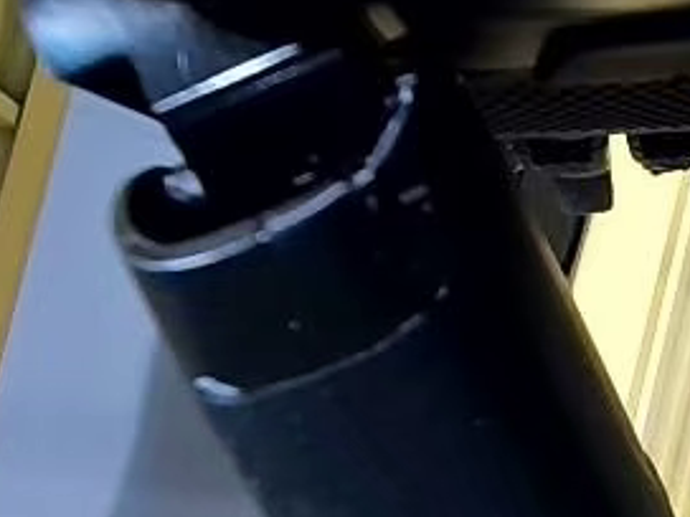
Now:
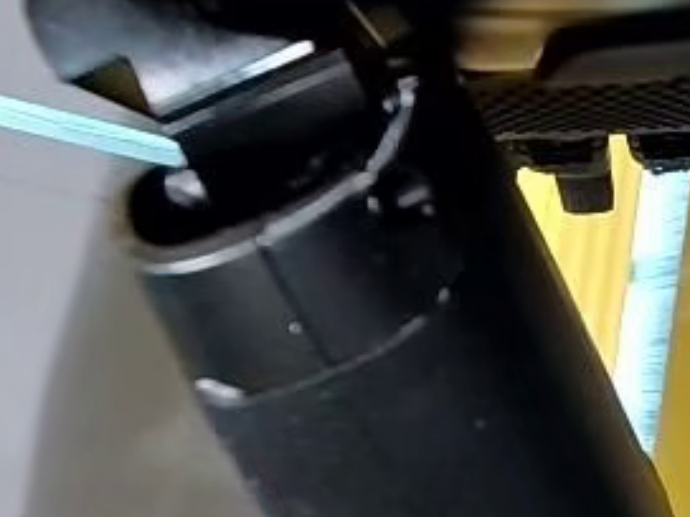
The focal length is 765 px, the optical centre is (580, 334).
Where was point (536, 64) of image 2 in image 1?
on the gripper
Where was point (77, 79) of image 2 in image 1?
on the gripper
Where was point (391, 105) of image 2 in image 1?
on the gripper
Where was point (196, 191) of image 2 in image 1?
on the gripper
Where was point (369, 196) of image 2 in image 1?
on the gripper
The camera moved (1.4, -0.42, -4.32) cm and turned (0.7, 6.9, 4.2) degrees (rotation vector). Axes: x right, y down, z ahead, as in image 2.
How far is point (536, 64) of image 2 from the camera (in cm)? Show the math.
In image 1: it moves with the camera, so can't triangulate
Depth ≈ 6.3 cm
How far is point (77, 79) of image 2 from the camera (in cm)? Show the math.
In image 1: it moves with the camera, so can't triangulate
Depth ≈ 5.5 cm
